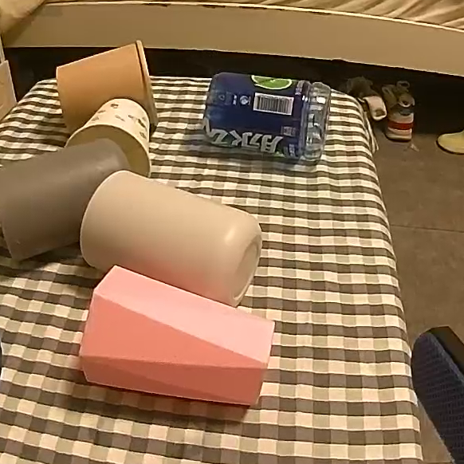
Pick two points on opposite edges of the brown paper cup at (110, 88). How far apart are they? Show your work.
True size ≈ 9.0 cm
Edges: (59, 97), (151, 82)
Size in pixels = √((151 - 59)² + (97 - 82)²) = 93 px
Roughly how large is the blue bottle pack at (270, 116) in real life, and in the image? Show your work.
True size ≈ 11.1 cm
Edges: (204, 106), (326, 125)
Size in pixels = √((326 - 204)² + (125 - 106)²) = 123 px
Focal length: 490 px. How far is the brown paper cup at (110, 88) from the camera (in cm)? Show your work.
Depth = focal length · true size / size in pixels = 490 · 9.0 / 93 = 47.4 cm
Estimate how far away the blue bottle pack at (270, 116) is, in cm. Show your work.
Depth = focal length · true size / size in pixels = 490 · 11.1 / 123 = 44.2 cm
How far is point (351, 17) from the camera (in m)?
1.22
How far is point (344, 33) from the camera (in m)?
1.25
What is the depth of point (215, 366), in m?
0.24
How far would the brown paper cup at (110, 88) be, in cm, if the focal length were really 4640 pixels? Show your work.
Depth = focal length · true size / size in pixels = 4640 · 9.0 / 93 = 449.0 cm
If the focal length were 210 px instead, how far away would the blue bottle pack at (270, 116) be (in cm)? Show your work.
Depth = focal length · true size / size in pixels = 210 · 11.1 / 123 = 19.0 cm
